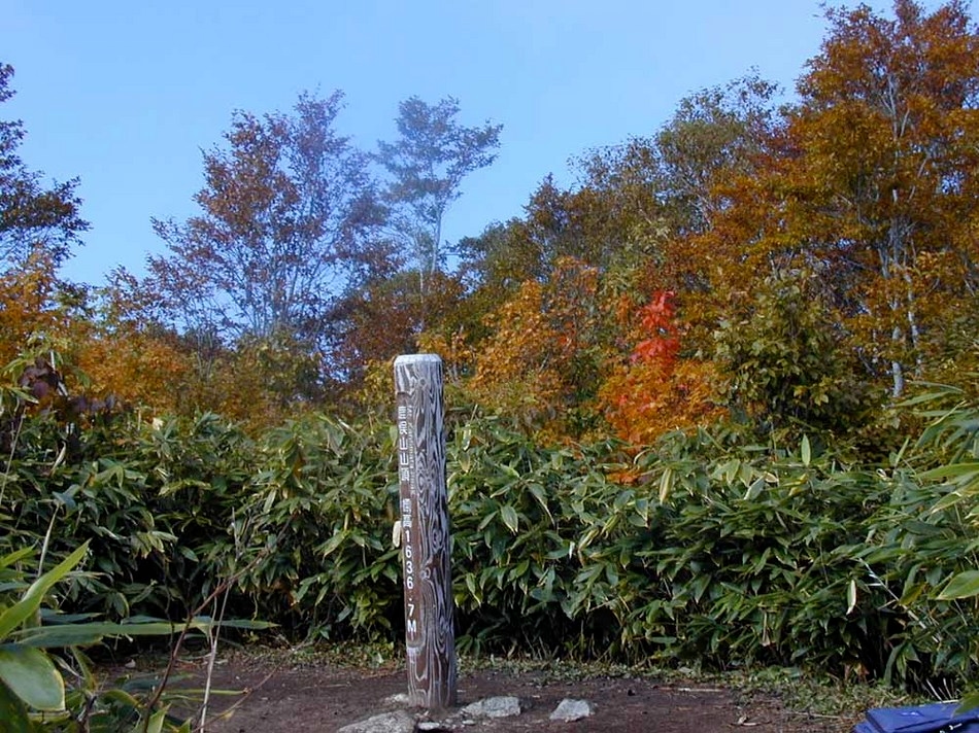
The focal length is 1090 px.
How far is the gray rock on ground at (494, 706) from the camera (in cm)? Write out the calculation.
Endpoints: (460, 712), (520, 703)
True size ~ 21.6 cm
Size in pixels = sqrt((520 - 460)**2 + (712 - 703)**2) = 61 px
Depth = focal length * true size / size in pixels = 1090 * 21.6 / 61 = 386.0 cm
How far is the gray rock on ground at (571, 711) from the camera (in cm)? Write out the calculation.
Endpoints: (552, 711), (593, 714)
True size ~ 14.5 cm
Size in pixels = sqrt((593 - 552)**2 + (714 - 711)**2) = 41 px
Depth = focal length * true size / size in pixels = 1090 * 14.5 / 41 = 385.5 cm
